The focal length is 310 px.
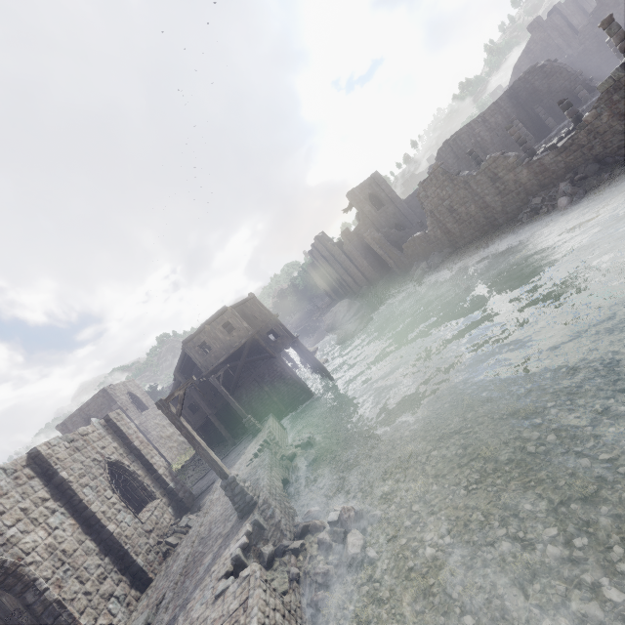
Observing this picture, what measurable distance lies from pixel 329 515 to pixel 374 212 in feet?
141

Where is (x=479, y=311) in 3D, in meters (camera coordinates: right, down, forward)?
(9.00, -0.08, 16.80)

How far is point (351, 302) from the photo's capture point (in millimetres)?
45781

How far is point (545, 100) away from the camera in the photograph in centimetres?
3375

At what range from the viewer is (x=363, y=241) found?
150 ft

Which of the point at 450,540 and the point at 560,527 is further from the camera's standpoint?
the point at 450,540

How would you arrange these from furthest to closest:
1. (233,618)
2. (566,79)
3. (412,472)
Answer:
(566,79) > (412,472) > (233,618)

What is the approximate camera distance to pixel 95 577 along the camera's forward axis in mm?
10344

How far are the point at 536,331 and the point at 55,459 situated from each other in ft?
61.0

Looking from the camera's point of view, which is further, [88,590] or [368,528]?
[88,590]

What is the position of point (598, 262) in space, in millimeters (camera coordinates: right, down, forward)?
(11254, -1982, 12312)

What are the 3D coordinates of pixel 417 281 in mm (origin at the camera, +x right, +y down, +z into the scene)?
(11275, -3304, 33562)

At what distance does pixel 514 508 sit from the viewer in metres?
6.37

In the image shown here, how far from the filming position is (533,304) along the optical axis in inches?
522

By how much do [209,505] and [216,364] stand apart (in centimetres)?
1117

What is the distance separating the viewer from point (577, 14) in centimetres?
4412

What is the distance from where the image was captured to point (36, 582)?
8906mm

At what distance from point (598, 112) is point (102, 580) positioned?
97.0 ft

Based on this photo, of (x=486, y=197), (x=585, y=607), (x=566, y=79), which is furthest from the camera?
(x=566, y=79)

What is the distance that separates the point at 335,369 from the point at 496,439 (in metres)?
21.7

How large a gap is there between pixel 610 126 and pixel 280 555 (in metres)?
24.2

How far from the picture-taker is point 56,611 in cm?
884

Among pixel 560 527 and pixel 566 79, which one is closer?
pixel 560 527
